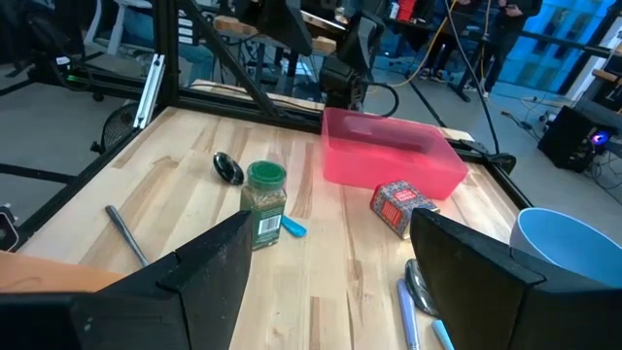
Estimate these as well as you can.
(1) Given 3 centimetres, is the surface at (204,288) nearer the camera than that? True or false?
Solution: False
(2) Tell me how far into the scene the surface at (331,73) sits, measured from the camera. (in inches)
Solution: ~24.6 inches
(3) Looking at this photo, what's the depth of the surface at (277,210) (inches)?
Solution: ~14.2 inches
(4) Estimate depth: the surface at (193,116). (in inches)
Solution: ~25.7 inches
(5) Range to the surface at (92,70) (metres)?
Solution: ~0.667 metres
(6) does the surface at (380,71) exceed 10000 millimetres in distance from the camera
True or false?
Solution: False
